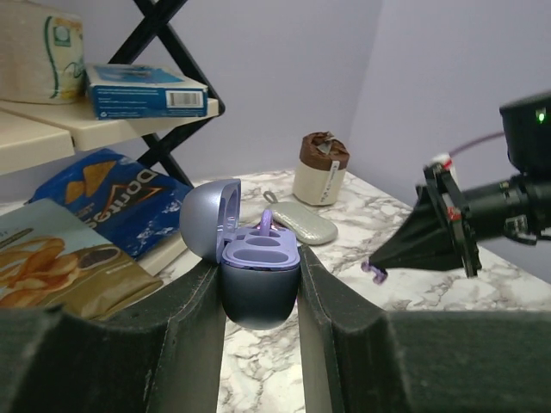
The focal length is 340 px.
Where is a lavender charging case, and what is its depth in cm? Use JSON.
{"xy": [259, 266], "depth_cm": 10.6}
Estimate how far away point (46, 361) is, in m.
0.036
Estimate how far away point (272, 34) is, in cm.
72.6
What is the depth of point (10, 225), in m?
0.431
